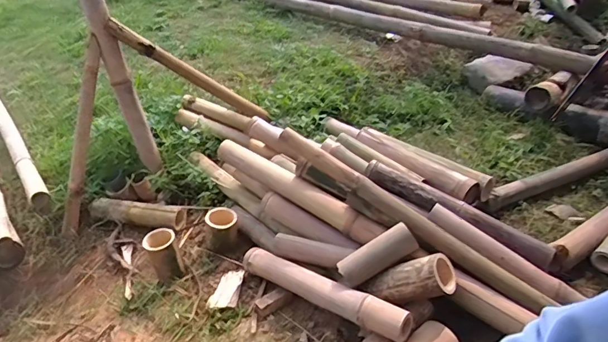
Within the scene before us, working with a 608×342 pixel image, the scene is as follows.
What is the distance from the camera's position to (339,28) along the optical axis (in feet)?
6.78

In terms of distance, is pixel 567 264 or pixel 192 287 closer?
pixel 567 264

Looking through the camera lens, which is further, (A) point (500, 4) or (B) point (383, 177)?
(A) point (500, 4)

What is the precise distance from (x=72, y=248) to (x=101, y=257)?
0.09 meters

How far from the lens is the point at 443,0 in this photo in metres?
2.04

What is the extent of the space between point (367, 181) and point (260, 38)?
4.215ft

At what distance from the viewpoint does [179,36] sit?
85.13 inches

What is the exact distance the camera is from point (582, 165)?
49.87 inches

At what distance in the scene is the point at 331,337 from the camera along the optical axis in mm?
968

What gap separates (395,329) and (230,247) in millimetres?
500

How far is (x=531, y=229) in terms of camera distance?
1.14m

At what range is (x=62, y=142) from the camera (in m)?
1.44

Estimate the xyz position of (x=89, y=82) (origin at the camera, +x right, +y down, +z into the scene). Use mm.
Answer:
(-572, -237, 1189)

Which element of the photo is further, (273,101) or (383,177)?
(273,101)

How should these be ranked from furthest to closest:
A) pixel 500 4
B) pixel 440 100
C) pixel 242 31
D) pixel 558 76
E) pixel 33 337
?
1. pixel 242 31
2. pixel 500 4
3. pixel 440 100
4. pixel 558 76
5. pixel 33 337

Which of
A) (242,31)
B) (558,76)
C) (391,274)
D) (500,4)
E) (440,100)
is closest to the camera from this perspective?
(391,274)

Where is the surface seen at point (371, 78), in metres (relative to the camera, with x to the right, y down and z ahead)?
(0.257, -0.350, 1.690)

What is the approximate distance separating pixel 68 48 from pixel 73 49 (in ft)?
0.14

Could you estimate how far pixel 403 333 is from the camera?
2.818 feet

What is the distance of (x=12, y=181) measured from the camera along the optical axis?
1.37 metres

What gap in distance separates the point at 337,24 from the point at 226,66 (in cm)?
57.6

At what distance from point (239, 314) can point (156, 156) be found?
57.5 cm

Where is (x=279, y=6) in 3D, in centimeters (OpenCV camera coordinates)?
(-12.6, -83.8, 226.5)
